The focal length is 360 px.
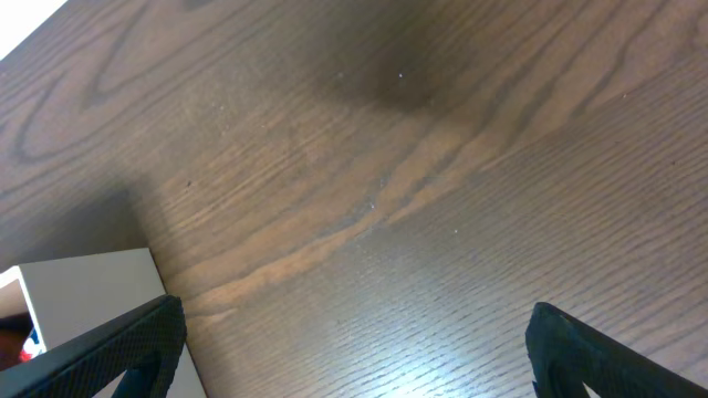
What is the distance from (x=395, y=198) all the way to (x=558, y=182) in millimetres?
107

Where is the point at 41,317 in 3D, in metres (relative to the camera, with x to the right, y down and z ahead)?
(-0.185, 0.072, 0.212)

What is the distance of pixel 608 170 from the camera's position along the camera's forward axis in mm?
226

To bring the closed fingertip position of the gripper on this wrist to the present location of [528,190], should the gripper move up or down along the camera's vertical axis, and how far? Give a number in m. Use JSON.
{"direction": "up", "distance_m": 0.039}

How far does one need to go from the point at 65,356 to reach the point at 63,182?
365mm

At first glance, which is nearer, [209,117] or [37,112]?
[209,117]

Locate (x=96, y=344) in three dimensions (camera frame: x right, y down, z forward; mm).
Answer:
(-47, 27, 66)

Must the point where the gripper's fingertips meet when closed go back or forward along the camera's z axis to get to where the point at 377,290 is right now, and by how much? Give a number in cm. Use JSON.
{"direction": "forward", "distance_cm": 16.7}

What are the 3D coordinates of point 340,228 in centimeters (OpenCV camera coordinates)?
(-0.8, 2.3, 27.1)

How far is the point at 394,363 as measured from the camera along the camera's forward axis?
0.256m

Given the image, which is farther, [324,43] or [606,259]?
[324,43]

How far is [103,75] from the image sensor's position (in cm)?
33.5

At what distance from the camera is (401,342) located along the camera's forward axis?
0.256 metres

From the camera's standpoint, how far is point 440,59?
0.840ft

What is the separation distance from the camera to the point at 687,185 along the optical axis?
8.48 inches

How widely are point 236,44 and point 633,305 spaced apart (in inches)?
13.53

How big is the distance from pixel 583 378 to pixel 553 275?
0.182 m

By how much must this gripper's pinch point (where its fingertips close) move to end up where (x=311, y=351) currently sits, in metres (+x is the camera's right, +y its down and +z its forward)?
(-0.030, 0.082, 0.178)

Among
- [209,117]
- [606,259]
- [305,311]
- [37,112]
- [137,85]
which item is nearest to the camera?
[606,259]

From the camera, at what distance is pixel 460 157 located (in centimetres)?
25.0

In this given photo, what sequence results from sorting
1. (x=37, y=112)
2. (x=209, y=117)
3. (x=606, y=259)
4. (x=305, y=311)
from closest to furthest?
(x=606, y=259) < (x=305, y=311) < (x=209, y=117) < (x=37, y=112)

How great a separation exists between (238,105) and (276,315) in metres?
0.173

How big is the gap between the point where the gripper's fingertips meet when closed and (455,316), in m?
0.175

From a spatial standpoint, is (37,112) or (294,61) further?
(37,112)

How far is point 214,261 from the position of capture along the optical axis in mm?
298

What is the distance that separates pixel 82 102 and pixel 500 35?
374 mm

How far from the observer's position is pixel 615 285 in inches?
8.78
